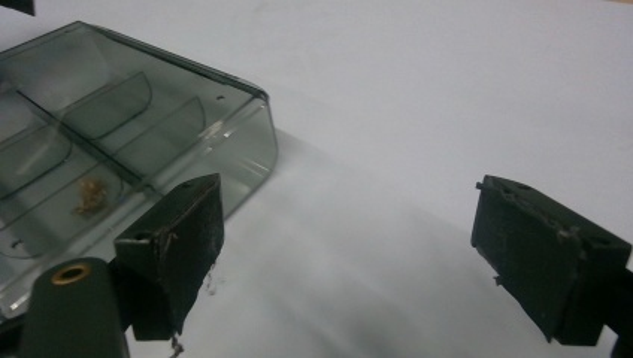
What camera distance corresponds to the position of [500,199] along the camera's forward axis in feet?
0.270

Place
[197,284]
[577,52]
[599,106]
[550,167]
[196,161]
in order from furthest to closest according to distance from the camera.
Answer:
[577,52] → [599,106] → [550,167] → [196,161] → [197,284]

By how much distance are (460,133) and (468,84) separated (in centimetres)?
5.4

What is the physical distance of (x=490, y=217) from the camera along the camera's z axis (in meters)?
0.086

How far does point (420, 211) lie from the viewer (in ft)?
0.529

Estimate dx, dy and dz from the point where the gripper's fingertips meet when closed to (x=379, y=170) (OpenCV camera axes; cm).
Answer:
(2.7, -1.1, 6.8)

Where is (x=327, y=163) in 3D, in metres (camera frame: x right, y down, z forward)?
(0.007, -0.009, 0.187)

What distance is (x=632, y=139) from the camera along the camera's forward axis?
0.594 feet

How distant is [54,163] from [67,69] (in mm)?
79

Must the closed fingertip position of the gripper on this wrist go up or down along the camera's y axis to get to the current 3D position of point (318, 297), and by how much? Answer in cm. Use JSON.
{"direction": "down", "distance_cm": 4.4}

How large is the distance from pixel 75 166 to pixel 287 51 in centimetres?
17.9

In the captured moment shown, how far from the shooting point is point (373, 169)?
0.596ft

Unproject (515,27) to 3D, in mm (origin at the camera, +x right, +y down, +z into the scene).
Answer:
(171, -129, 275)

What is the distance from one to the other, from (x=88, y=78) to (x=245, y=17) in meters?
0.160

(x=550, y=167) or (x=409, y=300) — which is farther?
(x=550, y=167)

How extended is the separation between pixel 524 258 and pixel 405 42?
23.9cm

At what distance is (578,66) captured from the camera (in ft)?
0.756

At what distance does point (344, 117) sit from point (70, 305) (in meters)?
0.182

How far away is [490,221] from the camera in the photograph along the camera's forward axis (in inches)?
3.40

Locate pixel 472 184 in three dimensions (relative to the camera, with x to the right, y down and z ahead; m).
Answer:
(0.082, 0.003, 0.170)

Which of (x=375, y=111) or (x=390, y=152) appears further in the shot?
(x=375, y=111)

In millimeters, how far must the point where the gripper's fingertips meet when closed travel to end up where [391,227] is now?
54

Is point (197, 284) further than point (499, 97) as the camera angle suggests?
No

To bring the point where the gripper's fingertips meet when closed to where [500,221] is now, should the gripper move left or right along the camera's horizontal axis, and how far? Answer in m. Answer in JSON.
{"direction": "right", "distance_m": 0.039}

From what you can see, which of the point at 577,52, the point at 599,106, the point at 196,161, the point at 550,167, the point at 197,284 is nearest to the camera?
the point at 197,284

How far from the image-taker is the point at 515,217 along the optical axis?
0.254ft

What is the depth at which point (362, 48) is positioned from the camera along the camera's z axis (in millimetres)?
270
